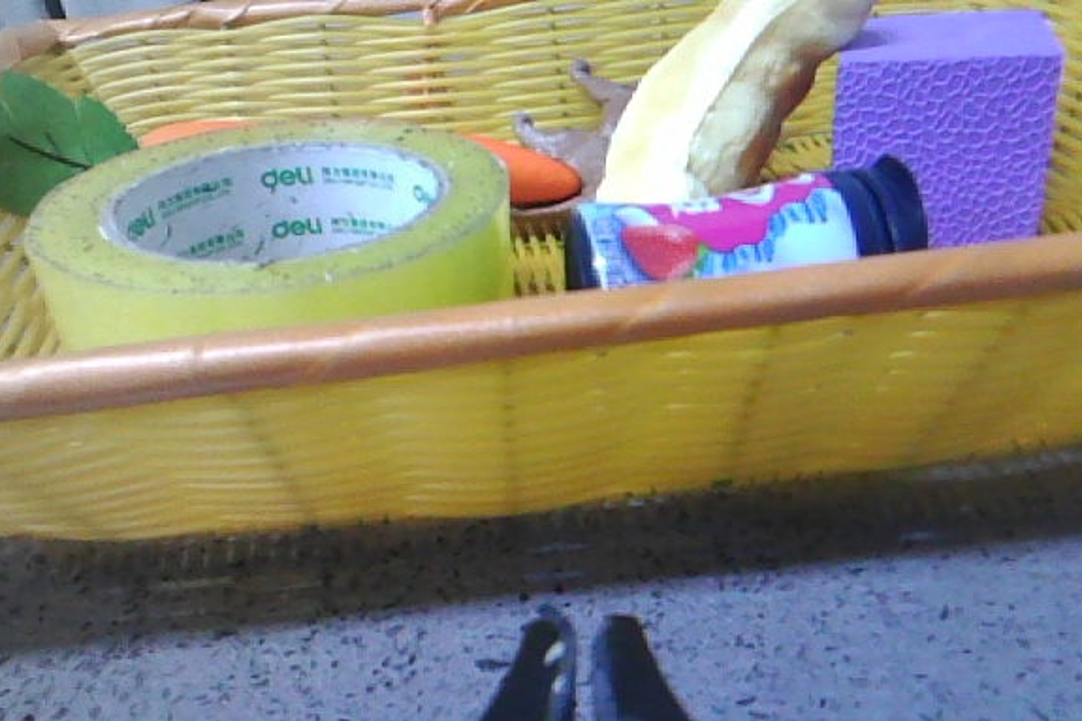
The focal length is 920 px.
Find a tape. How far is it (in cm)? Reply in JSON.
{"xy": [271, 224], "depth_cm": 26.6}
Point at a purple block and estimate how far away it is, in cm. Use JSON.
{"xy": [949, 93], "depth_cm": 26.0}
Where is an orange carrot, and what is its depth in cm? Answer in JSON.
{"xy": [539, 177], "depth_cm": 31.8}
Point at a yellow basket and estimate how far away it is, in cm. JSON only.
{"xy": [539, 400], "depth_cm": 16.0}
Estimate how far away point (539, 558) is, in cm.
20.1
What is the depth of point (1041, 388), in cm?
17.7
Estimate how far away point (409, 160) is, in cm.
24.8
